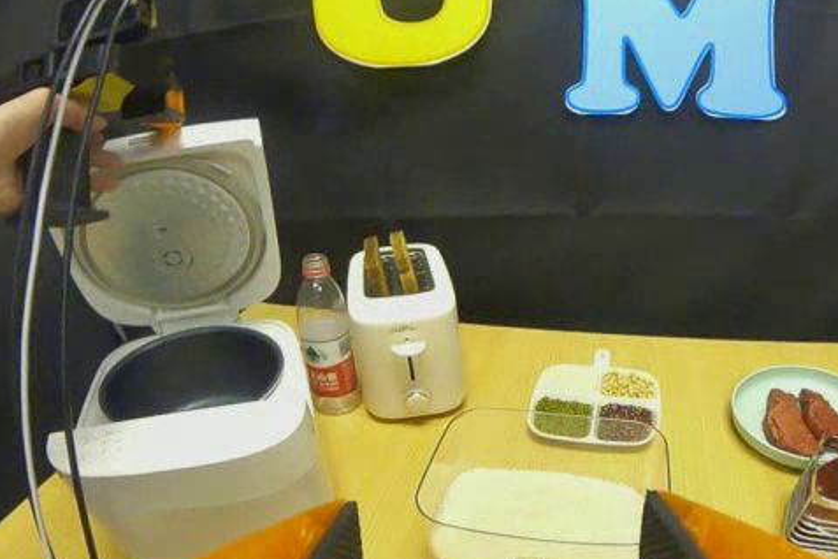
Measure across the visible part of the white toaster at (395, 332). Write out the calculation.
True size ≈ 11.6 cm
Edge pixels: (352, 338), (457, 324)
Size in pixels = √((457 − 352)² + (338 − 324)²) = 106 px
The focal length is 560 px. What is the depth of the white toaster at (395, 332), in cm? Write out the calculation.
Depth = focal length × true size / size in pixels = 560 × 11.6 / 106 = 61.3 cm
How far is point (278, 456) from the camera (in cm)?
34.6
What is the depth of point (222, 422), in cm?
34.9
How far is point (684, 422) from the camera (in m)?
0.623
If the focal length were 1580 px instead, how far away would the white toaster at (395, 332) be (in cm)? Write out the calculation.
Depth = focal length × true size / size in pixels = 1580 × 11.6 / 106 = 172.9 cm
